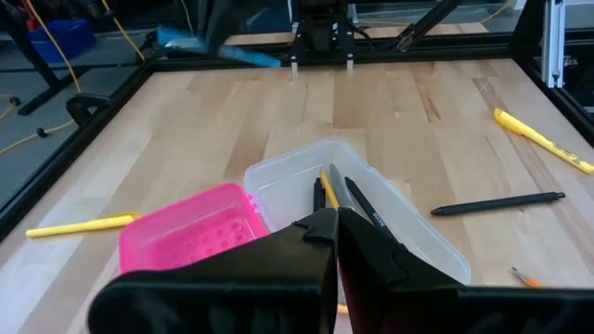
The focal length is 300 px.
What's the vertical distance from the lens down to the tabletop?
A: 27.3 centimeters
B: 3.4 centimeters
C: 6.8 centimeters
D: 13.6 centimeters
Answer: A
